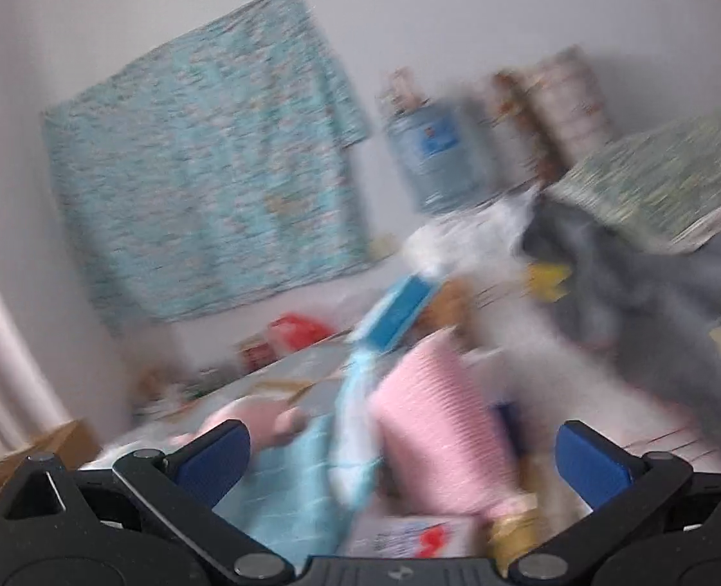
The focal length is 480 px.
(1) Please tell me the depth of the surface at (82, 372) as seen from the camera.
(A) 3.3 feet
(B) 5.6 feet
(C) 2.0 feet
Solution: B
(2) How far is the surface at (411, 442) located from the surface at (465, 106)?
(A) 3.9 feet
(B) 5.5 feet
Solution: B
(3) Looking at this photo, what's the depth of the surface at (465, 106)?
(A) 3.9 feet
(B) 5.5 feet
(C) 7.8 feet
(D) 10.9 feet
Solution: B
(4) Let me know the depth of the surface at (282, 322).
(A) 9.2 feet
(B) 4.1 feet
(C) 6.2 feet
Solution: C
